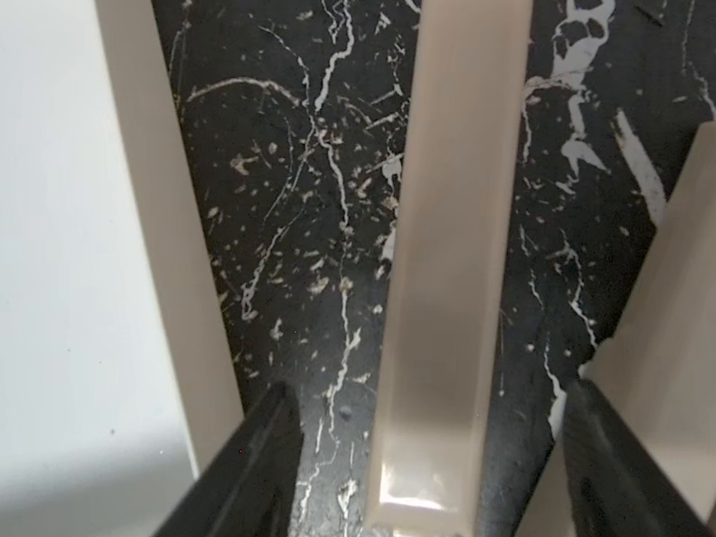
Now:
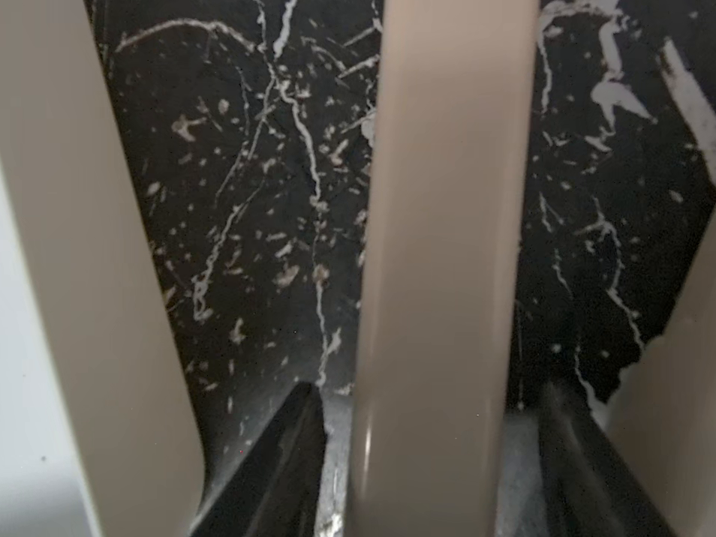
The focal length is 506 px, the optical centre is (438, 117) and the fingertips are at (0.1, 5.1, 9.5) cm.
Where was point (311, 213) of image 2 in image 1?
[340, 235]
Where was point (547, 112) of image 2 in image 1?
[527, 162]
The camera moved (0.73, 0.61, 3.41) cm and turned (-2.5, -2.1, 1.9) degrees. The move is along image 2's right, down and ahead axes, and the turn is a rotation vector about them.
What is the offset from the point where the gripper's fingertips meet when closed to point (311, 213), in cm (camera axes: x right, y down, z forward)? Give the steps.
Same point in image 1: (340, 235)
Lens distortion: small
With the camera's turn undone = (340, 235) rotated by (2.5, 2.1, -1.9) degrees = (363, 214)
Disparity in x = 363 − 311 = 52 px
Pixels from centre = 363 − 438 = -75 px
Depth = (focal length × move right − pixels from centre × move ahead) / disparity = (506 × 0.73 − (-75) × 3.41) / 52 = (369.38 − (-255.75)) / 52 = 625.13 / 52 = 12.0 cm
Right of the camera ≈ -3.0 cm
Down from the camera ≈ 2.1 cm
From the fingertips = (right, down, depth) − fingertips = (-3.0, 2.1, 12.0) − (0.1, 5.1, 9.5) = (-3.1, -3.0, 2.5) cm
Would closing now pinch that exact spot? no
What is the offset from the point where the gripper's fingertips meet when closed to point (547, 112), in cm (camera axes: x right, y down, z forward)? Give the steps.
Same point in image 1: (527, 162)
Lens distortion: small, but non-square pixels can throw off triangulation
Depth ≈ 11.8 cm
Right of the camera = (x − centre x) × depth / focal length = (547 − 438) × 11.8 / 506 = 2.5 cm
Down from the camera = (y − centre y) × depth / focal length = (112 − 117) × 11.8 / 506 = -0.1 cm
From the fingertips = (right, down, depth) − fingertips = (2.5, -0.1, 11.8) − (0.1, 5.1, 9.5) = (2.4, -5.2, 2.3) cm
Would closing now pinch that exact spot? no
